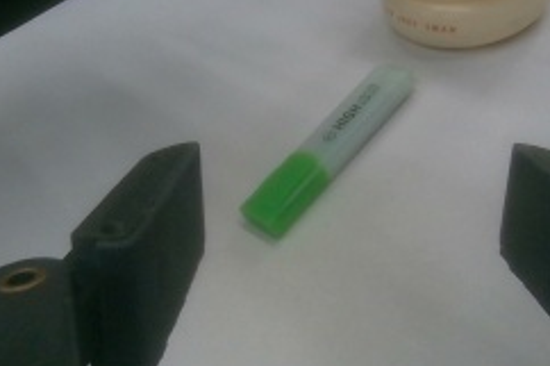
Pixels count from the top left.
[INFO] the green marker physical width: 2.3 cm.
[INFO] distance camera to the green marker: 22.9 cm.
